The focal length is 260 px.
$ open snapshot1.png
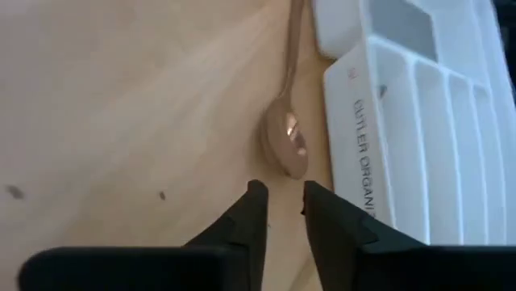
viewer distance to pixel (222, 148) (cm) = 14
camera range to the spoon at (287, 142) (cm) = 15
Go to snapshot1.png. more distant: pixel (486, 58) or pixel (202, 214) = pixel (486, 58)
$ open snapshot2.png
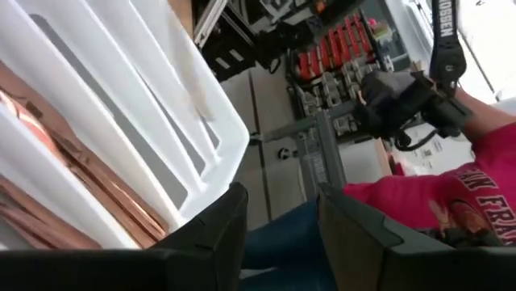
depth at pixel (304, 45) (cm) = 64
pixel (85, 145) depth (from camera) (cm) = 23
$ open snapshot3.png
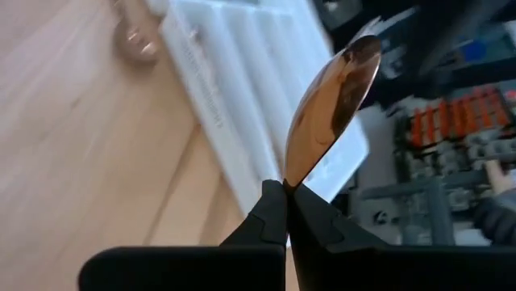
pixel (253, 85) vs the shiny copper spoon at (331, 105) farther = pixel (253, 85)
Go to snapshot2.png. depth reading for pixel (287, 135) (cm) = 201
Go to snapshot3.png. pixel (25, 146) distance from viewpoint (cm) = 17
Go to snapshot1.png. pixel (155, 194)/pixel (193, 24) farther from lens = pixel (193, 24)
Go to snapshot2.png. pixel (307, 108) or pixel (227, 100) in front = pixel (227, 100)
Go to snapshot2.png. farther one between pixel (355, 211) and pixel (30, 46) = pixel (30, 46)
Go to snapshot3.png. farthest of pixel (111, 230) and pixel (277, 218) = pixel (111, 230)
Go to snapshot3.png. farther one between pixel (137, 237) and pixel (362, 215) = pixel (362, 215)
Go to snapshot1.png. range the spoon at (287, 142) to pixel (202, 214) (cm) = 6
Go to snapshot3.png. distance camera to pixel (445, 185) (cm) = 164
